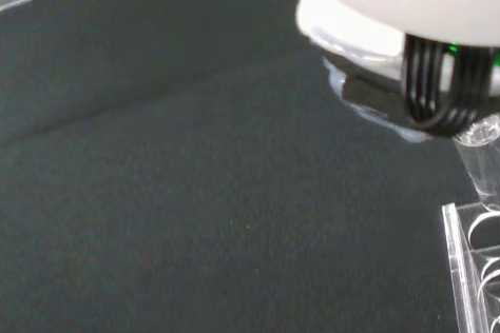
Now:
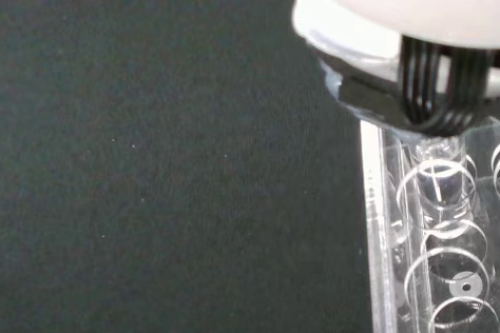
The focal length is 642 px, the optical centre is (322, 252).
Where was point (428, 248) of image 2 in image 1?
[492, 329]
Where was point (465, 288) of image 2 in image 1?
out of view
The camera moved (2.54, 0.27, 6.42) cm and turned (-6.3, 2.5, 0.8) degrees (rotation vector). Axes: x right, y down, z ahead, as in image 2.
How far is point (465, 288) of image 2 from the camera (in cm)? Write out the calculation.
In image 1: out of view, so can't triangulate
Estimated depth ≈ 21.9 cm
